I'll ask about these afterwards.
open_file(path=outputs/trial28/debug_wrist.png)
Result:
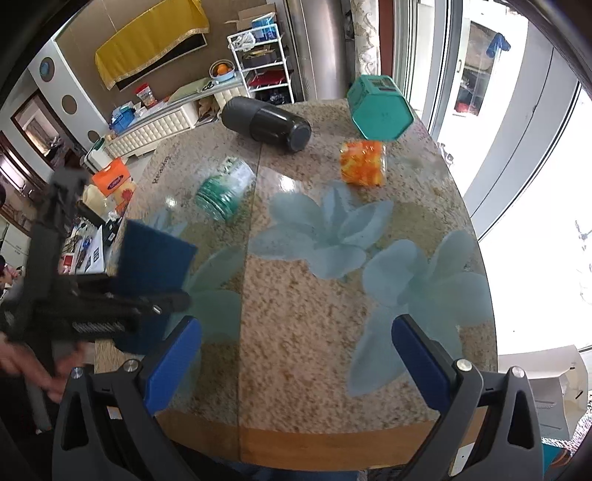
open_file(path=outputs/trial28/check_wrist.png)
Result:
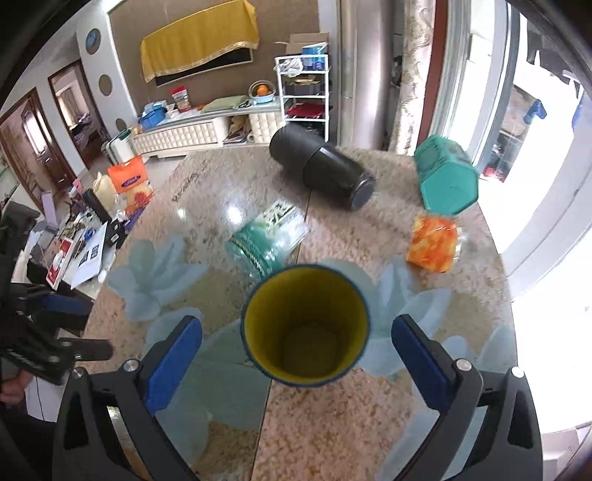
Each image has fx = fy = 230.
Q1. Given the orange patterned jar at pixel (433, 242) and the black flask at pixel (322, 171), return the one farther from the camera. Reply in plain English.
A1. That's the black flask.

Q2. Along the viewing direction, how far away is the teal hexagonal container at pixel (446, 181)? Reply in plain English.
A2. I'd estimate 26.9 cm.

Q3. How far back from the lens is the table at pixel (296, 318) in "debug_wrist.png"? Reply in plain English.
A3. Roughly 25.5 cm from the viewpoint.

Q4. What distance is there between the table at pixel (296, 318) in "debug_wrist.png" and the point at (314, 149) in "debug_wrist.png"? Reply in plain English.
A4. That's roughly 28.0 cm.

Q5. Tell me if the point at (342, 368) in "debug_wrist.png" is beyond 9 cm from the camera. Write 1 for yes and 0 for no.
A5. 1

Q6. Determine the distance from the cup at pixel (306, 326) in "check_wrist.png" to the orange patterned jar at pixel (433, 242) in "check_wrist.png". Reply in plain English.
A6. 16.9 cm

